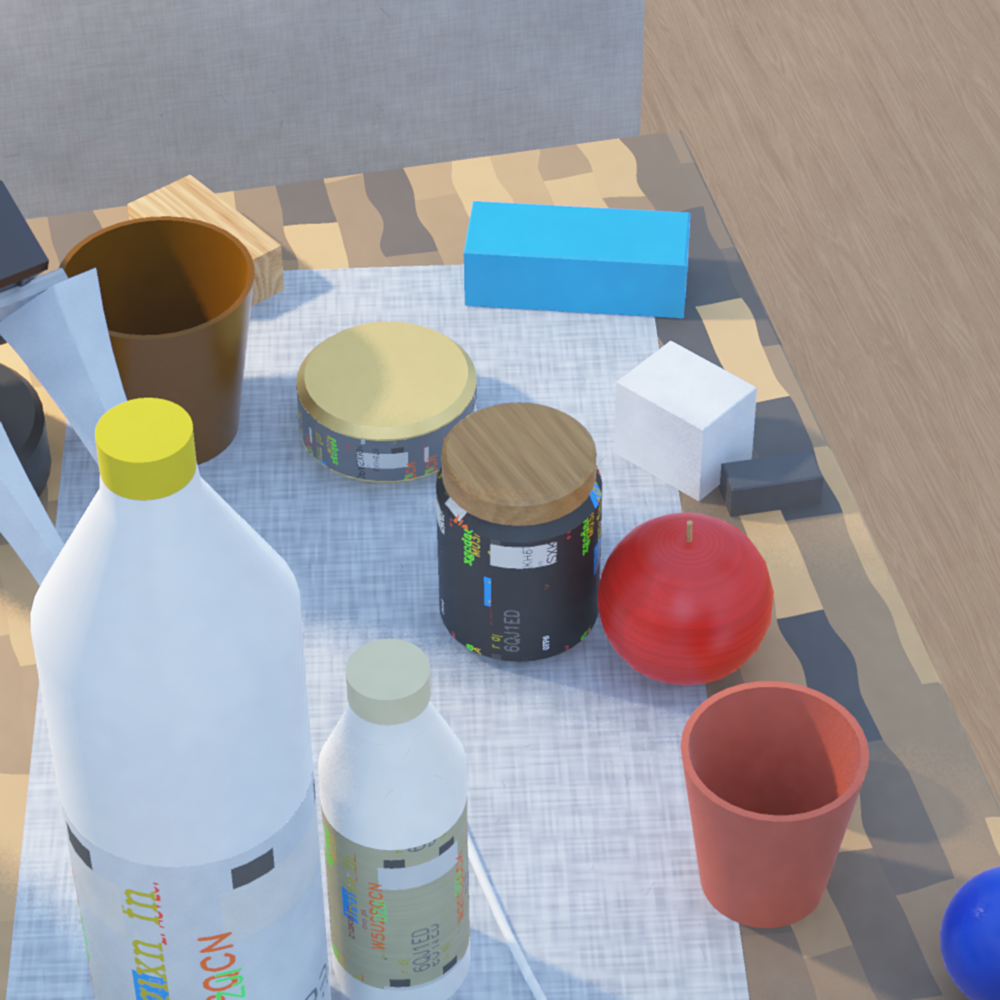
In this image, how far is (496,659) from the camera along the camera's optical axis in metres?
1.204

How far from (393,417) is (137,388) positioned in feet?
0.386

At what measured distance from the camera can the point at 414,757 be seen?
0.981 metres

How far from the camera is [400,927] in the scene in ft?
3.375

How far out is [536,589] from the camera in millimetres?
1166

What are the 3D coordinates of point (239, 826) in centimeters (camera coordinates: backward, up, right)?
(-91.5, -10.9, -8.7)

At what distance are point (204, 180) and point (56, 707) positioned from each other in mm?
745

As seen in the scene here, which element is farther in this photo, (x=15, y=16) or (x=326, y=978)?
(x=15, y=16)

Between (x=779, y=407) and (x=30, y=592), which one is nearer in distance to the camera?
(x=30, y=592)

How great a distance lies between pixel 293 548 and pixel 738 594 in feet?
0.727

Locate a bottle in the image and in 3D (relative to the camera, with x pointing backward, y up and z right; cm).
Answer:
[395,833], at (-99.2, -12.0, -3.8)

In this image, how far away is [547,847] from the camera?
1126mm

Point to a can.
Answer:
(383, 400)

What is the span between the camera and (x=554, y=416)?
3.852 feet

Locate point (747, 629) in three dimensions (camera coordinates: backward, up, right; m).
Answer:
(-1.156, -0.054, 0.104)

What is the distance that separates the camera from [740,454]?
1.288 m

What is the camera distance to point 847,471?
266.5 cm

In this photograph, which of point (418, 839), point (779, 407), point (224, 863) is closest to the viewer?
point (224, 863)

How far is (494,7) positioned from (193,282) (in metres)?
0.339
